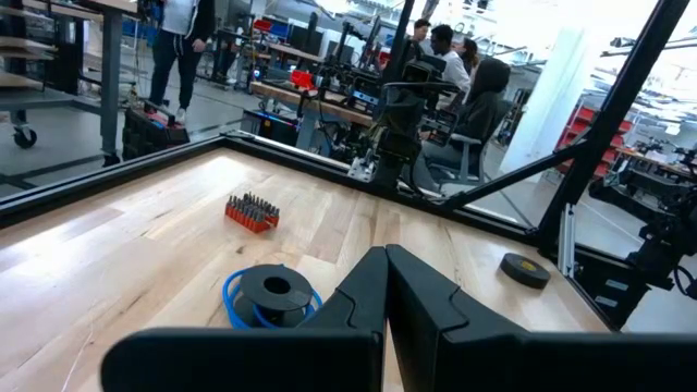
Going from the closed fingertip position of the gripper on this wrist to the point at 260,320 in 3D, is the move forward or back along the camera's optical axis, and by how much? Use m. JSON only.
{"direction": "forward", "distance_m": 0.207}

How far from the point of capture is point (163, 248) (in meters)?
0.40

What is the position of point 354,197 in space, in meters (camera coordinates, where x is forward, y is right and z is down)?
(0.726, 0.008, -0.003)

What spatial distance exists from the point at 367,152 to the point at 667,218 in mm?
654

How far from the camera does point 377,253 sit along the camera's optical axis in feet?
0.32

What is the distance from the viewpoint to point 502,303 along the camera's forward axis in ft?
1.62

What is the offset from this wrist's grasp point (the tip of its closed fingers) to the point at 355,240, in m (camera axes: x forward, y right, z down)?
(0.438, -0.003, 0.045)

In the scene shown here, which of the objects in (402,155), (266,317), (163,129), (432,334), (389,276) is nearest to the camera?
(432,334)

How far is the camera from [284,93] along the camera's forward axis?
2.17 m

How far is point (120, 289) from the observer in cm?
32.6

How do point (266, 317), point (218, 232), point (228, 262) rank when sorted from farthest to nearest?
point (218, 232) → point (228, 262) → point (266, 317)

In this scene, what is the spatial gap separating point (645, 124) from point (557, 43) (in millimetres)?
1513

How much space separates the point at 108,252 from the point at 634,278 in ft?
3.21

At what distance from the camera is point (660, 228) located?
2.454ft

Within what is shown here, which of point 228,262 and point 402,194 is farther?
point 402,194

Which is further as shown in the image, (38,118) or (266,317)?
(38,118)

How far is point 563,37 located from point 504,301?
5.37 meters

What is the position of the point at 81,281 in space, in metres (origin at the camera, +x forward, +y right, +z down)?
(0.321, -0.248, 0.076)

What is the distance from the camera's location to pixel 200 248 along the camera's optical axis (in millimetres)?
418

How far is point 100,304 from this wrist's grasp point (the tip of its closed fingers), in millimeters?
307

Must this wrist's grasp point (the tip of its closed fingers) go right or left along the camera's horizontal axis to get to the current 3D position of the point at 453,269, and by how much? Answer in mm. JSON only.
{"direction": "right", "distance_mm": 150}

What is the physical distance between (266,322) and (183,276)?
114 millimetres

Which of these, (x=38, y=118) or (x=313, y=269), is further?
(x=38, y=118)

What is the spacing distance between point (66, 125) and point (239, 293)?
3082 millimetres

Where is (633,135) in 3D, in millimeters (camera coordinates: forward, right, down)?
(4440, 3599, -807)

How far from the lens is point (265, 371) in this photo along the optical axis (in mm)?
36

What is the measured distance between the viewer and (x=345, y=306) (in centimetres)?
6.6
